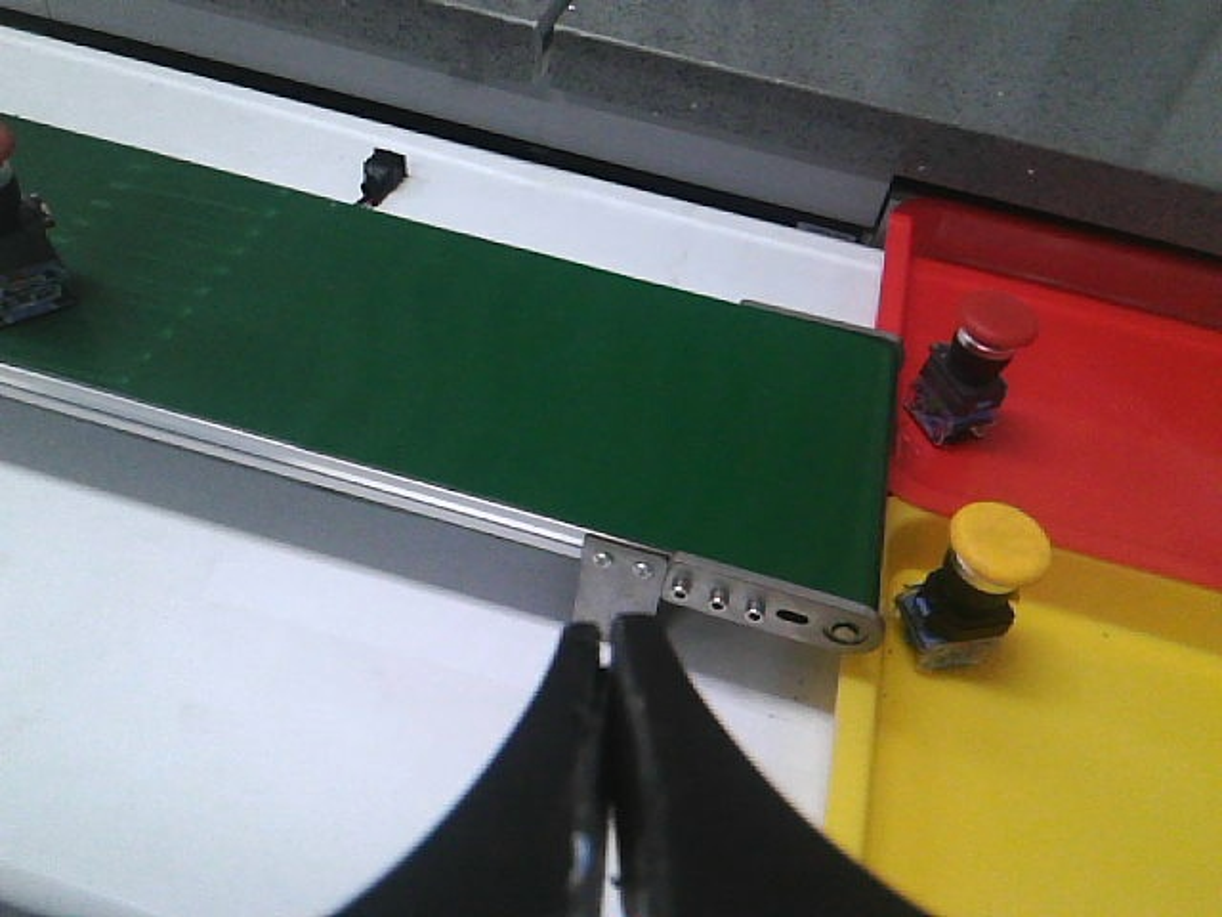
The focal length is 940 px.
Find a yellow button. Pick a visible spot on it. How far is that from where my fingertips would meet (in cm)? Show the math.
Where the fingertips would meet: pixel (629, 694), depth ≈ 11.7 cm
Yellow button: pixel (1003, 549), depth ≈ 35.1 cm
Forward = object depth - fingertip depth = 35.1 - 11.7 = 23.4 cm
Right of the fingertips ≈ 14.5 cm
Down from the fingertips ≈ 1.0 cm
Total distance = √(forward² + right² + down²) = √(23.4² + 14.5² + 1.0²) = 27.5 cm
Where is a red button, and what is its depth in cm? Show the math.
Pixel: (995, 316)
Edge pixels: (961, 320), (1035, 320)
Apparent size = 1035 - 961 = 74 px
Real size ≈ 3.4 cm
Distance from the camera = focal length · real size / apparent size = 940 · 3.4 / 74 = 43.2 cm
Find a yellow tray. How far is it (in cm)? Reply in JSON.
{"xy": [1041, 782], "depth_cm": 37.1}
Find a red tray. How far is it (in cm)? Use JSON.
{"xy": [1104, 440], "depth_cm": 50.3}
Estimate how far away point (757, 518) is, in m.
0.360
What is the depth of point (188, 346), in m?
0.388
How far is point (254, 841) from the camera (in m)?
0.331
